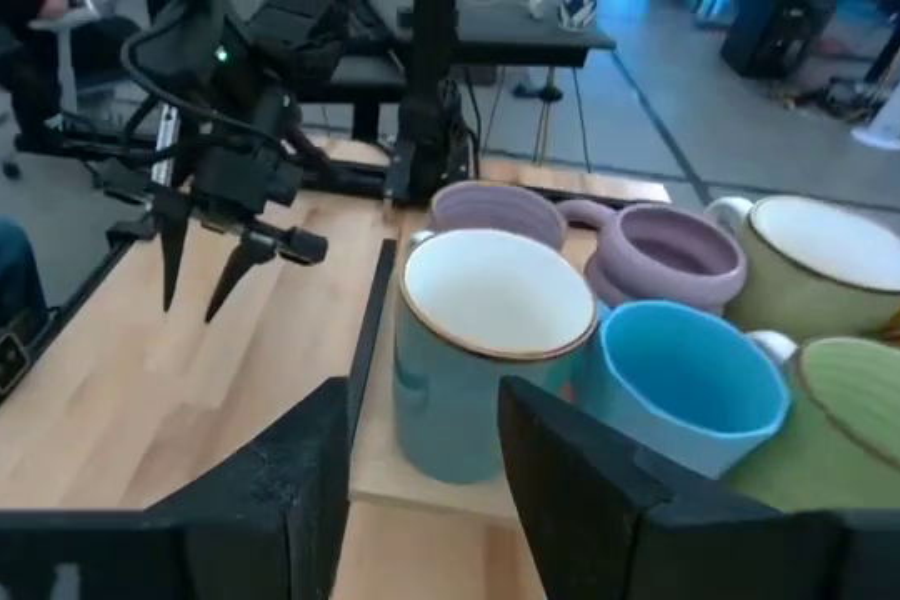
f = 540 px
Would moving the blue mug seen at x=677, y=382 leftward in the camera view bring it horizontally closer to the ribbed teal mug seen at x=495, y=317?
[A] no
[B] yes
B
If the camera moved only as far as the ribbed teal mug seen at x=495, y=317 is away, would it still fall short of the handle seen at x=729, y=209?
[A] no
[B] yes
B
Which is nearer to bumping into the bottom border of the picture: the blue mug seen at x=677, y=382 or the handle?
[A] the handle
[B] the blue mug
B
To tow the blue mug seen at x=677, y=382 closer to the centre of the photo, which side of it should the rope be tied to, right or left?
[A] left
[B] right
A
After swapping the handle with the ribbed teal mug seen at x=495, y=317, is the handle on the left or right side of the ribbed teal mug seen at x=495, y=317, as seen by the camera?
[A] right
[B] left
B
